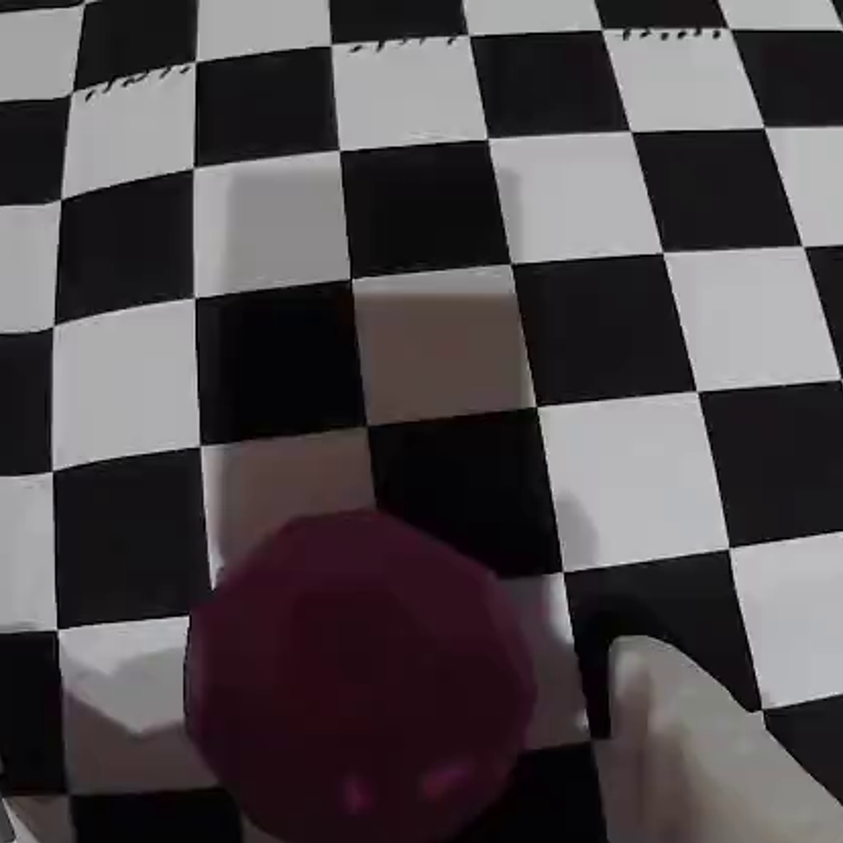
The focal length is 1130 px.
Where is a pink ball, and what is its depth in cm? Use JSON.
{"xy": [361, 681], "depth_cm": 9.6}
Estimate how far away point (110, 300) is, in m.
0.137
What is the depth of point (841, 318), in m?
0.143
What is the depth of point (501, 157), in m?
0.147
